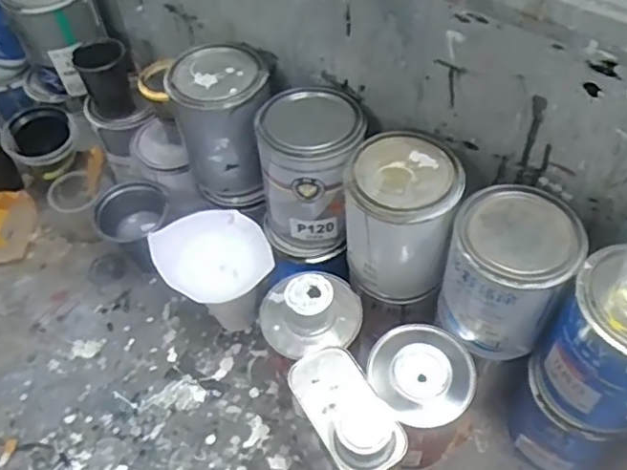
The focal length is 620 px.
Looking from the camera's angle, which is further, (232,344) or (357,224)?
(232,344)

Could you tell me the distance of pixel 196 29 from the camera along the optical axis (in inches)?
29.10

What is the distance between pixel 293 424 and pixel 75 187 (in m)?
0.447

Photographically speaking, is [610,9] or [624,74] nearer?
[610,9]

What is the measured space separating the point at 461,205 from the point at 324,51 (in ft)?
0.690

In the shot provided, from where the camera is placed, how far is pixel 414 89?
1.917 ft

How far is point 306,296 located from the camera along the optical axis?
0.589m

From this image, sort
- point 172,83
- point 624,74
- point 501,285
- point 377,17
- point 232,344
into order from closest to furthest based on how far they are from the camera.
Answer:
point 624,74 < point 501,285 < point 377,17 < point 172,83 < point 232,344

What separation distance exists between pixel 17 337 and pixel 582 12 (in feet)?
2.365

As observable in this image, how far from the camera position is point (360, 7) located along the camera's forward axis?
558 mm

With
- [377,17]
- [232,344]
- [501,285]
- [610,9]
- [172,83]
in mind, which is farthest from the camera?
[232,344]

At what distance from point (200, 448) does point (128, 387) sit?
0.118 metres

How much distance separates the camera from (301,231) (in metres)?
0.658

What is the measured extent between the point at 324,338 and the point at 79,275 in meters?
0.406

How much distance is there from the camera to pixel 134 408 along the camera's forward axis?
2.358 ft

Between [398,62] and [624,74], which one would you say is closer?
[624,74]

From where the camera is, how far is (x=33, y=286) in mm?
824

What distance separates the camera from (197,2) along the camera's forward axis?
725mm

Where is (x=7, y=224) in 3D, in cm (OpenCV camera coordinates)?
(-39.7, -1.4, 82.4)

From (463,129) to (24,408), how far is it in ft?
1.906

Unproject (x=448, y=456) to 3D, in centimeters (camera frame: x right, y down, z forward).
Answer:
(14.7, 24.1, 67.2)

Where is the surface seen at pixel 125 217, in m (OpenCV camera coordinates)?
(-0.234, -0.022, 0.788)

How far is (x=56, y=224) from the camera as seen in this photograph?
88.6cm
